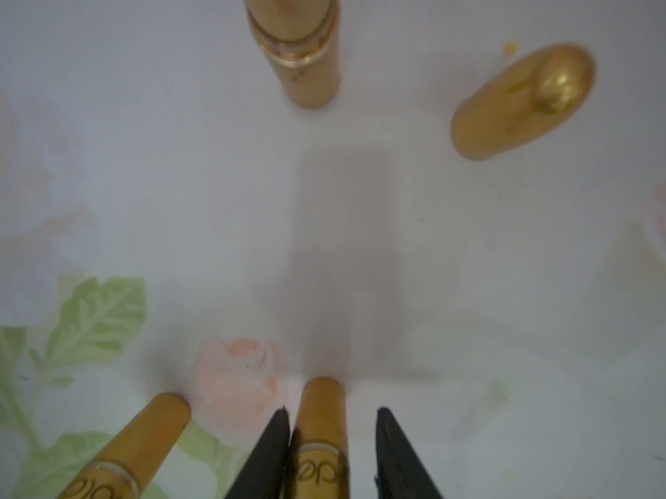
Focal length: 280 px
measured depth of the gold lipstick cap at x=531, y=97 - 6.1 centimetres.
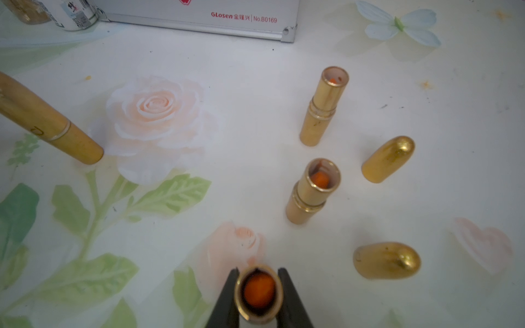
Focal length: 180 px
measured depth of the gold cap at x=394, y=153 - 12.3 centimetres.
